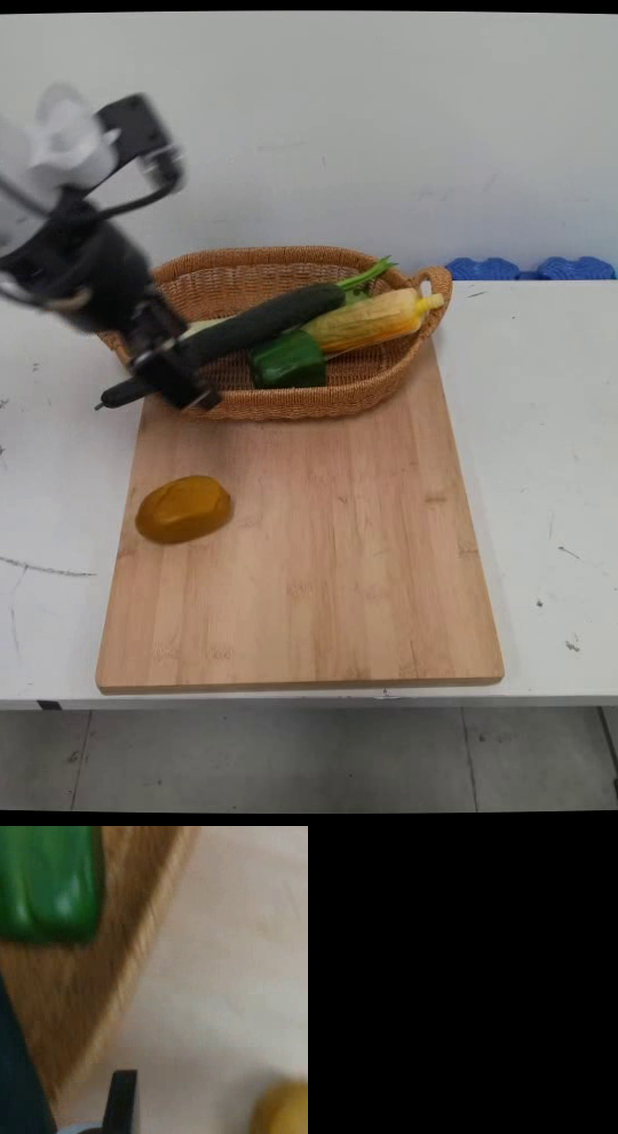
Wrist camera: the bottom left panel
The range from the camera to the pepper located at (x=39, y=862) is 343mm.
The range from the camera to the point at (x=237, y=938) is 419mm.
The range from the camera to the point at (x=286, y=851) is 434mm.
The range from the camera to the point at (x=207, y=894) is 429mm.
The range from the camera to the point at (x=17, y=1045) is 299mm.
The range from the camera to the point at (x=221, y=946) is 418mm.
